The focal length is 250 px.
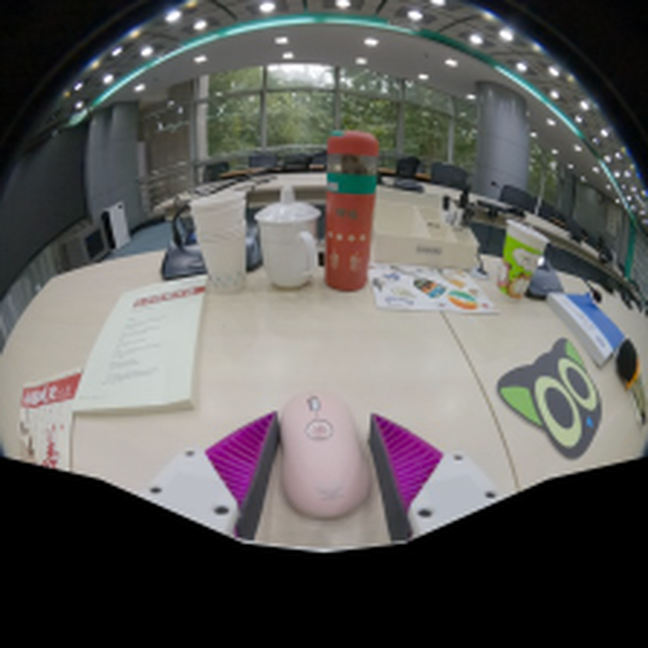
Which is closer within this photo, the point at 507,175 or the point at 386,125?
the point at 507,175

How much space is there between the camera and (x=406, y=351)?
10.56 inches

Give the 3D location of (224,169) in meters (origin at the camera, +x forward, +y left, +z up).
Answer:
(3.652, 1.793, 2.756)

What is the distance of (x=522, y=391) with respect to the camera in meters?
0.211

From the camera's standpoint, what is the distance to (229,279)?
34.0 cm

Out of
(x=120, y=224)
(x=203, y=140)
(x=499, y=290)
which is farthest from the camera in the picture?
(x=203, y=140)

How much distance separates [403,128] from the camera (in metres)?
3.881

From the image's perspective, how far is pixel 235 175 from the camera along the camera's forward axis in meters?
2.827

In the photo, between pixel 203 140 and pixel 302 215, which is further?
pixel 203 140

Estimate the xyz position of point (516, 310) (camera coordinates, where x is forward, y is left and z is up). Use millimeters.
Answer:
(342, -330, 21)

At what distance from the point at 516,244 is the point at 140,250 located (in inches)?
152.45

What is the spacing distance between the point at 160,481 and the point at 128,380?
0.654ft

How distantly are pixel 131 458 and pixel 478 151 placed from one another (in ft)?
15.378

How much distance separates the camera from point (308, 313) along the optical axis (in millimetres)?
319

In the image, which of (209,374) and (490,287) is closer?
(209,374)

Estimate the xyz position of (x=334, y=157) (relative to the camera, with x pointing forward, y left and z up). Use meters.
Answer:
(0.260, -0.012, 0.201)

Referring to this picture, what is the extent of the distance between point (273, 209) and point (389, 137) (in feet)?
17.752

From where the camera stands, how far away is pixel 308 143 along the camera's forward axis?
158.01 inches

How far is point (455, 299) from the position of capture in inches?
14.04

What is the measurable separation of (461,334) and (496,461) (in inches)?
6.90

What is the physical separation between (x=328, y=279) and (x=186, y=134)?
17.429 ft

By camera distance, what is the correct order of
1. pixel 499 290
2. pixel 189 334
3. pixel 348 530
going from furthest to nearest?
pixel 499 290, pixel 189 334, pixel 348 530

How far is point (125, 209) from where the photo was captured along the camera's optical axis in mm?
3180
